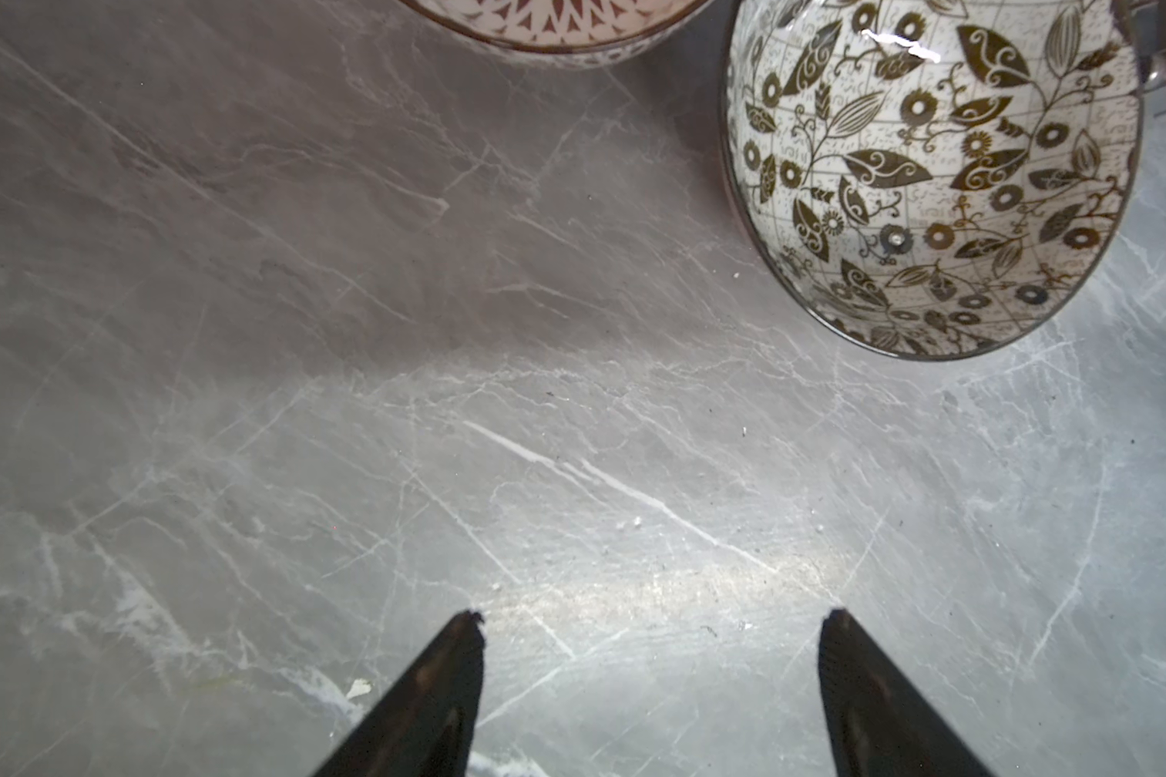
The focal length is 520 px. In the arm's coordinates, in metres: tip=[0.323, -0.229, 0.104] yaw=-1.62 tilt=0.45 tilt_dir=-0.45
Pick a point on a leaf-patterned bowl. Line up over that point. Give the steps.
Leaf-patterned bowl: at (931, 133)
Going straight down, the gripper lands at: (608, 488)
Error right in the image ≈ 0.109 m
Error up in the image ≈ 0.113 m
Image right, in the arm's axes = (cos(yaw), sin(yaw)) = (cos(-1.62), sin(-1.62)) = (-0.049, -0.999)
Image up, in the arm's axes = (-sin(yaw), cos(yaw)) = (0.999, -0.049)
Move = error right * image right + error up * image up = 0.109 * (-0.049, -0.999) + 0.113 * (0.999, -0.049) = (0.108, -0.114) m
Target = tip + move = (0.323, -0.229) + (0.108, -0.114) = (0.431, -0.343) m
Length of the move = sqrt(0.108^2 + (-0.114)^2) = 0.157 m
Already lined up (within 0.02 m)? 0.157 >= 0.02, so no
